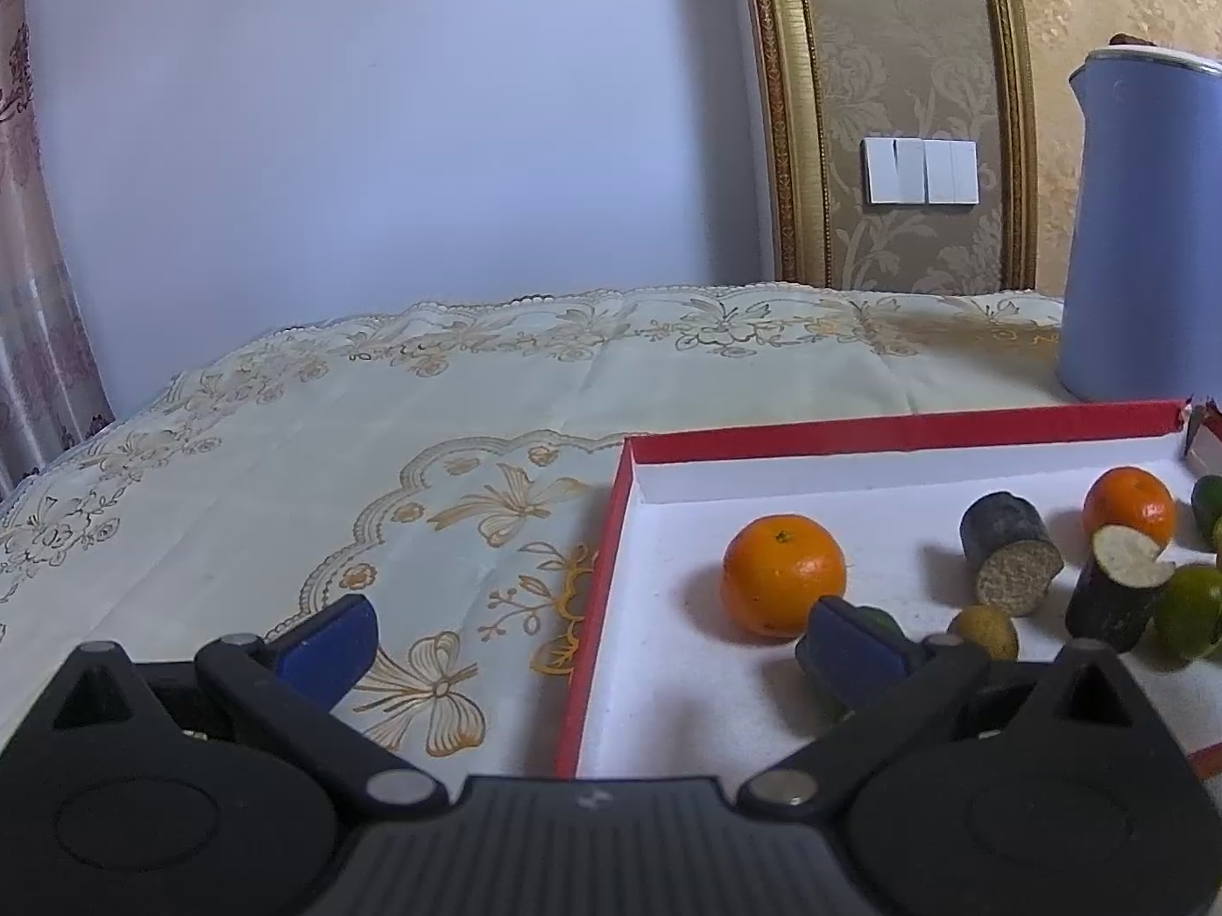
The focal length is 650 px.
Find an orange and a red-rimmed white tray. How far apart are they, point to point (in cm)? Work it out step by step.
Orange: at (785, 561), depth ≈ 20.2 cm
Red-rimmed white tray: at (673, 692), depth ≈ 20.2 cm
Difference in the image plane ≈ 5.6 cm
Depth difference = 20.2 - 20.2 = 0.0 cm
Total distance = √(difference in the image plane² + depth difference²) = √(5.6² + 0.0²) = 5.6 cm
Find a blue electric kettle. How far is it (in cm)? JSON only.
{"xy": [1145, 292], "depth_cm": 27.1}
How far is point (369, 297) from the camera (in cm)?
94.5
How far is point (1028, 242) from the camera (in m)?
0.768
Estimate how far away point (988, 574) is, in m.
0.193
